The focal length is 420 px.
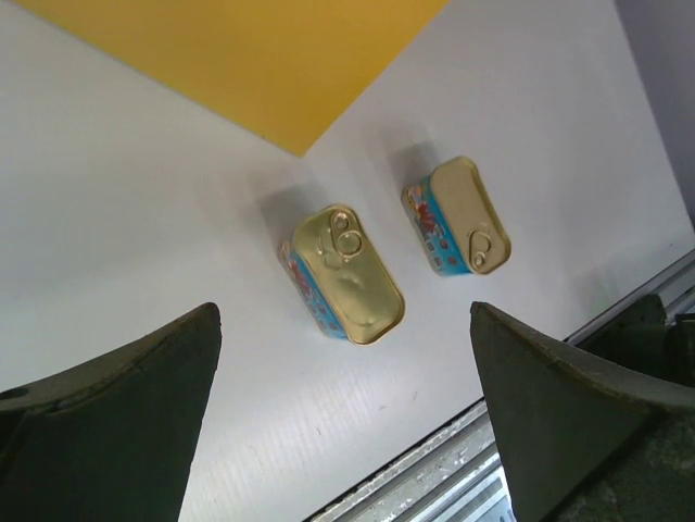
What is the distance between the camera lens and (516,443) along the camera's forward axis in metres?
0.108

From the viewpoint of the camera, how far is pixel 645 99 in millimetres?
593

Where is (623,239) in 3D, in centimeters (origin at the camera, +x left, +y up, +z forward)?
(-34.4, 2.8, 52.8)

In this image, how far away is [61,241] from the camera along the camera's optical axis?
0.271m

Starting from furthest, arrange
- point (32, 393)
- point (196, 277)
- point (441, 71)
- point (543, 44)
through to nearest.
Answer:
point (543, 44)
point (441, 71)
point (196, 277)
point (32, 393)

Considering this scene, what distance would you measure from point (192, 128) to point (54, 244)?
0.405ft

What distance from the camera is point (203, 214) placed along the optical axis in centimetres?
31.2

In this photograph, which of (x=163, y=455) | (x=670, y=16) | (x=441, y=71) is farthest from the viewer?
(x=670, y=16)

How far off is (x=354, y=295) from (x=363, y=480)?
0.157 metres

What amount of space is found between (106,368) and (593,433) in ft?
0.319

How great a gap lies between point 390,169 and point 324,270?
142 mm

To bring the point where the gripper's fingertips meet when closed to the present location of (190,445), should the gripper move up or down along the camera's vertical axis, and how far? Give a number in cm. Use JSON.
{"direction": "down", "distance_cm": 3.5}

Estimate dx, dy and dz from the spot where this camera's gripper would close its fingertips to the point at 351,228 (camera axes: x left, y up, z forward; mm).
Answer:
(-3, 42, 159)

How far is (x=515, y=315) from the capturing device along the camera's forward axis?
434 mm

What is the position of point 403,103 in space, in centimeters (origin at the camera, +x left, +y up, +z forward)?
(-5.1, 15.2, 40.6)

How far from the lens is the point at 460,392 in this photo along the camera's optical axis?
0.393 m

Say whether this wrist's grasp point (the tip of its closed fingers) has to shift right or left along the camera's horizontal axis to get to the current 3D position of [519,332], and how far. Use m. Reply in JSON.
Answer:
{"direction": "right", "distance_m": 0.046}

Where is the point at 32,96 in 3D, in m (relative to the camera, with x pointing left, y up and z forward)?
(0.209, 0.108, 0.274)

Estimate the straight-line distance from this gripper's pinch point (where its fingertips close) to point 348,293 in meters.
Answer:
0.152

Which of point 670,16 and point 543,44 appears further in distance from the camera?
point 670,16

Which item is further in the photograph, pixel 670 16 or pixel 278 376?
pixel 670 16

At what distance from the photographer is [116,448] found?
8.4cm

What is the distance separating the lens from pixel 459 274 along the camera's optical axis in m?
0.373

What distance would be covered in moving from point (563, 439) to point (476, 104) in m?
0.427

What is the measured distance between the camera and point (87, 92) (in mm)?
289

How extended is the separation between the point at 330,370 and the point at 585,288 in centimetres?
32.8

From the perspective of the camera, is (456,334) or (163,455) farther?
(456,334)
